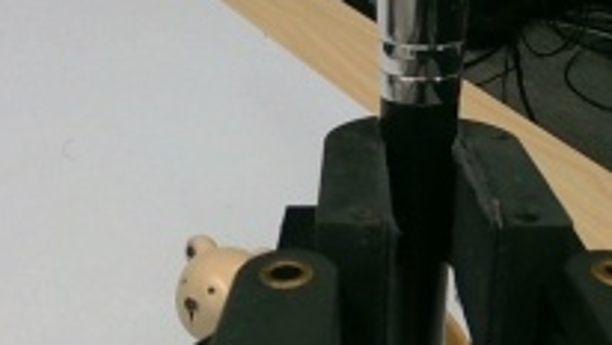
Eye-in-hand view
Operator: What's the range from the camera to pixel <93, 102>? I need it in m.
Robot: 0.380 m
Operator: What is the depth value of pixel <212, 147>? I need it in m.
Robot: 0.356 m
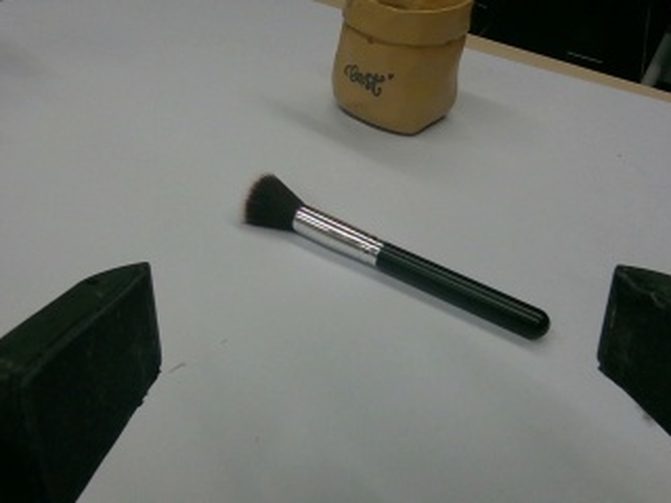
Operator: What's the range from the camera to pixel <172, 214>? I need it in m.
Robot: 0.235 m
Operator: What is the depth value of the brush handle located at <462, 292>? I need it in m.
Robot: 0.186 m
